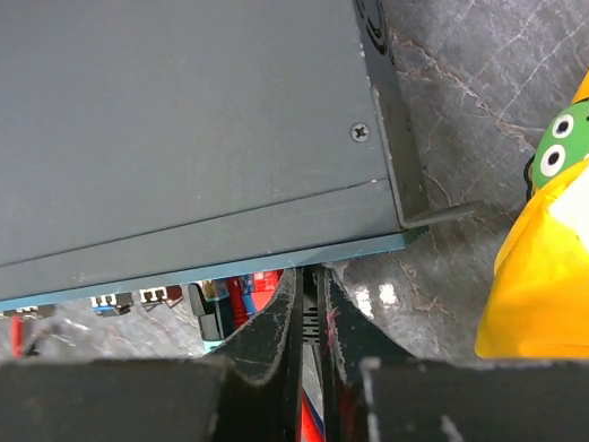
Pick the nearer of the spot at 553,248 and the spot at 27,176.
(a) the spot at 27,176
(b) the spot at 553,248
Answer:
b
Report the depth value at the spot at 211,222.
(a) 9.6 centimetres
(b) 15.2 centimetres
Answer:
b
i need the depth for the spot at 115,231
(a) 12.2 centimetres
(b) 17.4 centimetres
Answer:
b
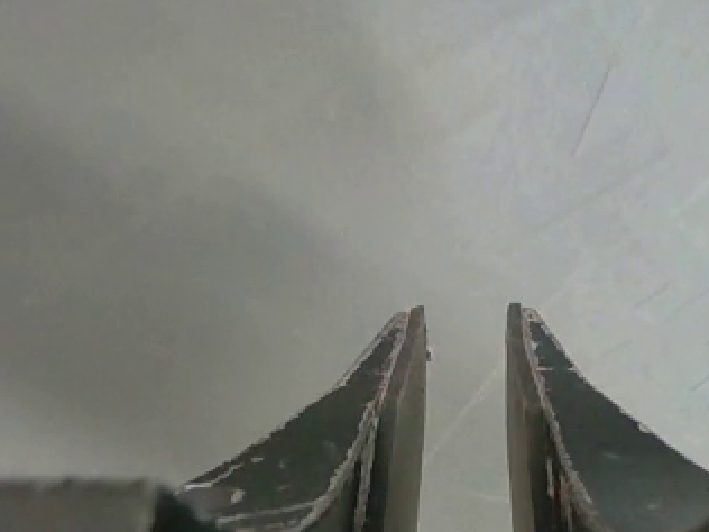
Report the depth value at the spot at 212,445.
(a) 21.3 centimetres
(b) 11.6 centimetres
Answer:
a
i need the depth for the spot at 23,313
(a) 19.7 centimetres
(b) 40.8 centimetres
Answer:
a
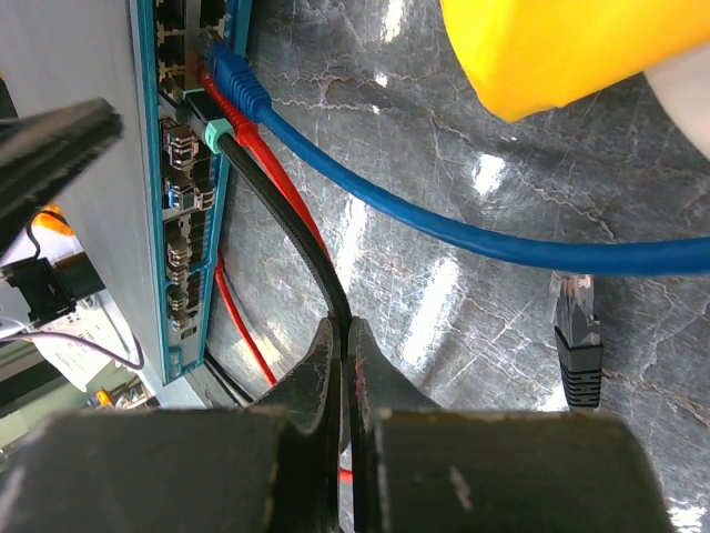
Report the depth value at the spot at 414,271.
(a) 3.7 centimetres
(b) 36.4 centimetres
(c) 17.1 centimetres
(d) 8.0 centimetres
Answer:
c
i need the depth for the spot at 609,412
(a) 13.3 centimetres
(b) 8.2 centimetres
Answer:
a
